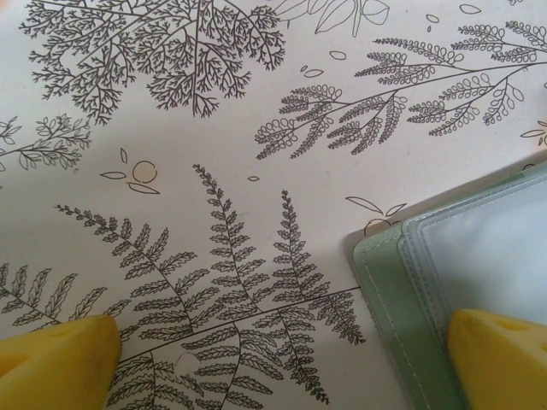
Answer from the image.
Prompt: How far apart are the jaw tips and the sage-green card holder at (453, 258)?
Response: 0.054 m

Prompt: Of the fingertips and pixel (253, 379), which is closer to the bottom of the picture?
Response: pixel (253, 379)

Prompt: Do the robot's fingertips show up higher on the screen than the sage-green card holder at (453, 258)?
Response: no

